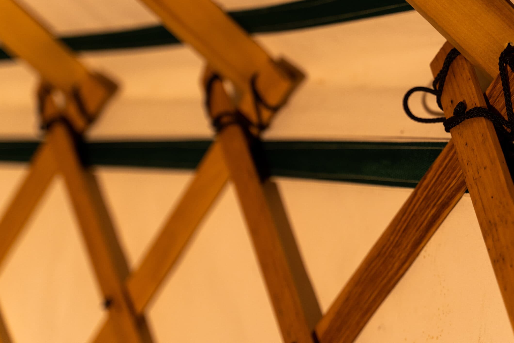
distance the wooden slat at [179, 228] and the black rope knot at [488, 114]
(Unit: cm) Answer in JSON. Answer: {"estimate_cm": 47}
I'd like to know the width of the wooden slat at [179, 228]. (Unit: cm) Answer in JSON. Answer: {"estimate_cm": 4}
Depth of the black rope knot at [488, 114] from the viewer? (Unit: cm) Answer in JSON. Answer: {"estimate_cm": 69}
